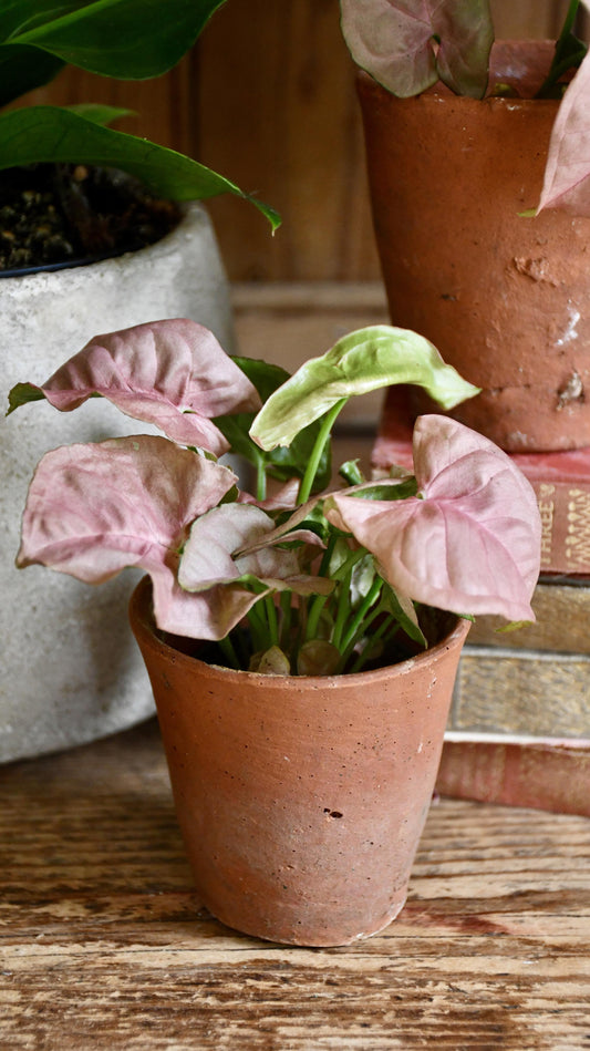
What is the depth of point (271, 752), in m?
0.90
